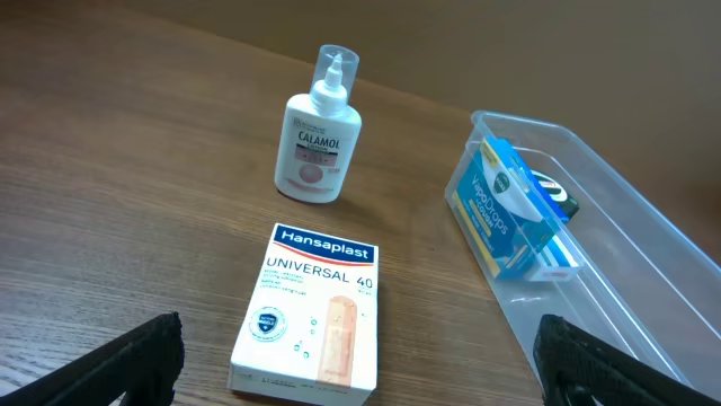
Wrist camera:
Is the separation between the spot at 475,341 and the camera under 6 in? No
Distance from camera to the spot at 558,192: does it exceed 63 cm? No
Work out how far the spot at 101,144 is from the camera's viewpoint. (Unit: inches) The spot at 101,144 appears at a camera distance of 13.0 in.
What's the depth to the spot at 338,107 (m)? The distance from the camera to the spot at 338,107 is 0.283 m.
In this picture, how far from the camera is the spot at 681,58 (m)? The camera sees the spot at 681,58 at a depth of 0.538 m.
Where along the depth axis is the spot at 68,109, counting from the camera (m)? The estimated depth of the spot at 68,109 from the camera is 0.350 m.
